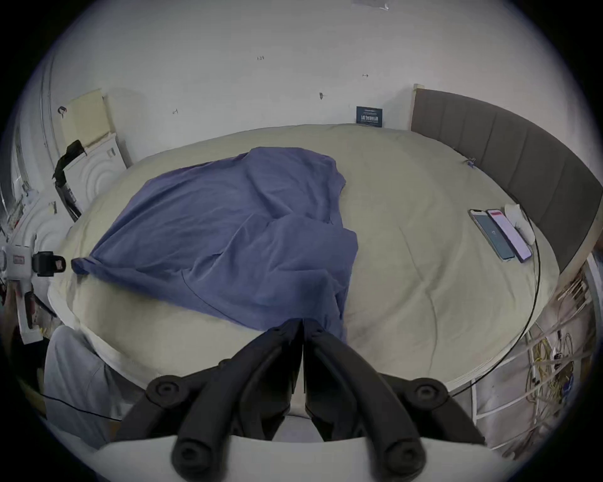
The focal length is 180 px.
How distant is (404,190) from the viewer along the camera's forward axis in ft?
1.07

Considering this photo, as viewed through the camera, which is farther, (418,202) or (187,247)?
(418,202)

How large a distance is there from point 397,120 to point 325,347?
1.32m

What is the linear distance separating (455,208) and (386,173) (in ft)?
0.60

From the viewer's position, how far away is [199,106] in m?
0.80

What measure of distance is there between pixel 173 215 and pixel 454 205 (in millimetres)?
593

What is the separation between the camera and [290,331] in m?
0.09

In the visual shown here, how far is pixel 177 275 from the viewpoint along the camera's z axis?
8.24 inches

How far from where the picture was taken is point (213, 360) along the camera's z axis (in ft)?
0.48

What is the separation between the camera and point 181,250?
24.3cm

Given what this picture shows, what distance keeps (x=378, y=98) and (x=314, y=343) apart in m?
1.27

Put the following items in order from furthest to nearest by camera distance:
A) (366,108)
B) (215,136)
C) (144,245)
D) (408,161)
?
(215,136) → (366,108) → (408,161) → (144,245)

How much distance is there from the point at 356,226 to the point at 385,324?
5.84 inches

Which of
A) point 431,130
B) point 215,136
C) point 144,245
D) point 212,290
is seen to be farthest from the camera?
point 215,136

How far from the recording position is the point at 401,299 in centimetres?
18.3

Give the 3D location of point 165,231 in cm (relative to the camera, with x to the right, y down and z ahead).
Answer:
(-25.5, -1.9, 27.1)

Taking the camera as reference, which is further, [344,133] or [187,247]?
[344,133]

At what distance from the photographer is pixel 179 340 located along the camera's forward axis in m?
0.16

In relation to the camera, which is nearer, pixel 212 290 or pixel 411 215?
pixel 212 290

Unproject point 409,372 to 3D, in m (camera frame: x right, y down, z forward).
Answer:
(0.111, 0.136, 0.128)

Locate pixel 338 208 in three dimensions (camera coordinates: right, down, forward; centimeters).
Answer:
(6.0, -5.4, 28.4)

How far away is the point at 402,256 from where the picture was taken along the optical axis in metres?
0.22

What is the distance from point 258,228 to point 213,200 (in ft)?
0.51
